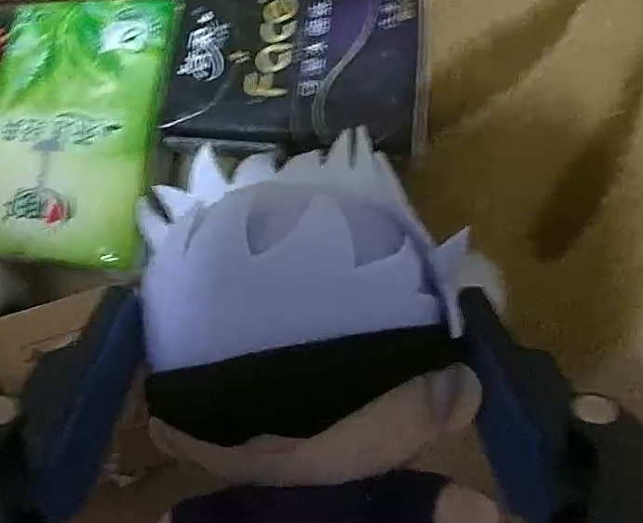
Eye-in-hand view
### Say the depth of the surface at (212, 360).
10.0 centimeters

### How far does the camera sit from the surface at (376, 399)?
9.7 centimeters

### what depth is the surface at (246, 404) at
9.7 centimeters

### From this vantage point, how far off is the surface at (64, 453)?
7.5 centimeters

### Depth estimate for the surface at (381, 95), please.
12.7 centimeters

